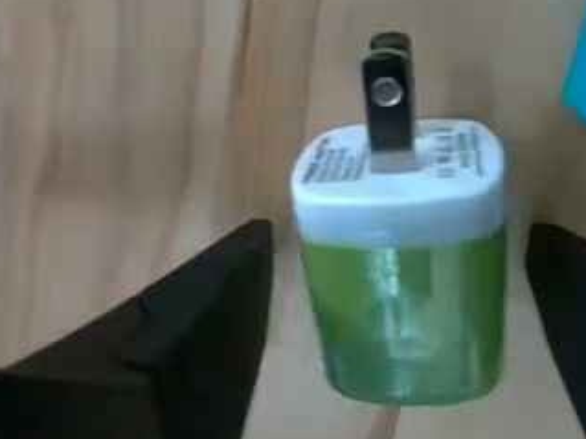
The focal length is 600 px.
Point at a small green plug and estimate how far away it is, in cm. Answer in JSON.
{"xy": [401, 263], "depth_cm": 7.4}
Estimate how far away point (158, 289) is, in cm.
7.5
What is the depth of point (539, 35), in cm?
9.3
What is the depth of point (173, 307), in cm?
7.0
